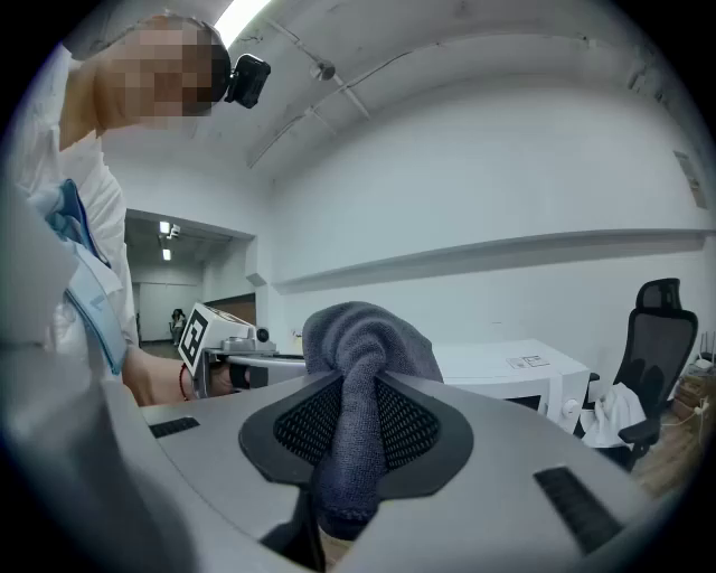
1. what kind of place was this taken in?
it's an indoor room with plain white walls, like an office or workspace.
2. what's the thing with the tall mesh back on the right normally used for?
it's an office chair, used for sitting on.
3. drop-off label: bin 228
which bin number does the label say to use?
bin 228
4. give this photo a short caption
gripper holding a dark grey cloth
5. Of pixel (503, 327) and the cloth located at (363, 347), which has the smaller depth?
The cloth located at (363, 347) is closer.
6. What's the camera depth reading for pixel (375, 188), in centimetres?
I'd estimate 128.1 cm.
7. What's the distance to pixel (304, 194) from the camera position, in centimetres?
Its depth is about 180.5 cm.
